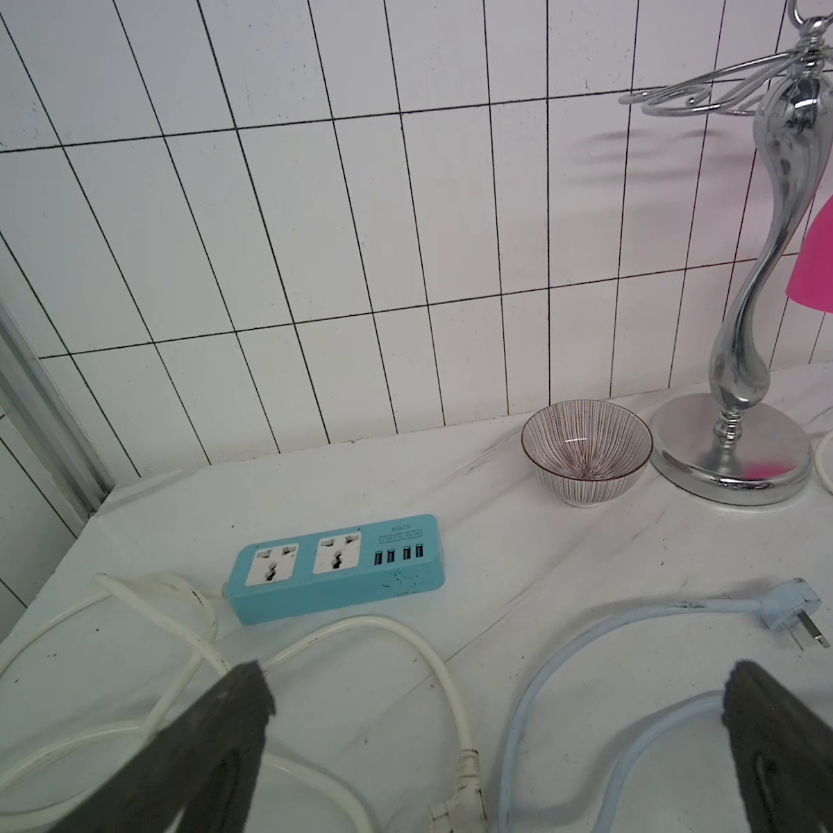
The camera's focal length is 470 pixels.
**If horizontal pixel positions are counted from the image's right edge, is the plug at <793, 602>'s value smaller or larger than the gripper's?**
Smaller.

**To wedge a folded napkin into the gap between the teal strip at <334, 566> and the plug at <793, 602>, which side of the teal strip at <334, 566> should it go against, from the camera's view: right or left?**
Right.

